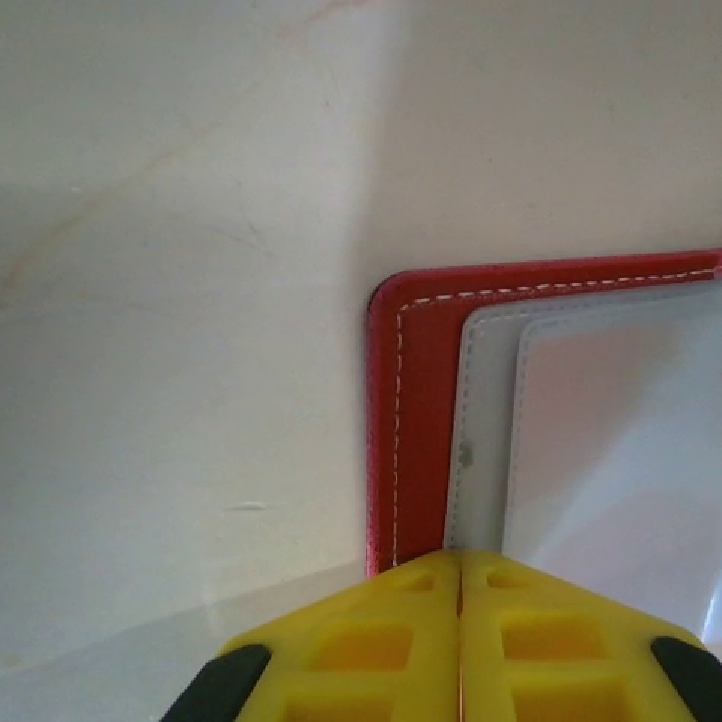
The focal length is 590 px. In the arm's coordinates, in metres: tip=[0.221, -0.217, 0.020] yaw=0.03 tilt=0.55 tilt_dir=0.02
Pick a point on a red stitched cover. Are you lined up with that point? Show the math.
Red stitched cover: at (421, 309)
Where the gripper would land: (441, 557)
Error right in the picture ≈ -0.004 m
Error up in the picture ≈ 0.045 m
Picture right, in the arm's axes = (cos(yaw), sin(yaw)) = (cos(0.03), sin(0.03)) = (1.000, 0.030)
Picture up, in the arm's axes = (-sin(yaw), cos(yaw)) = (-0.030, 1.000)
Move = error right · picture right + error up · picture up = -0.004 · (1.000, 0.030) + 0.045 · (-0.030, 1.000) = (-0.005, 0.045) m
Goal = tip + move = (0.221, -0.217) + (-0.005, 0.045) = (0.216, -0.172) m
Distance to move = √((-0.005)² + 0.045²) = 0.045 m
Lined up (within 0.02 m)? 0.045 ≥ 0.02, so no
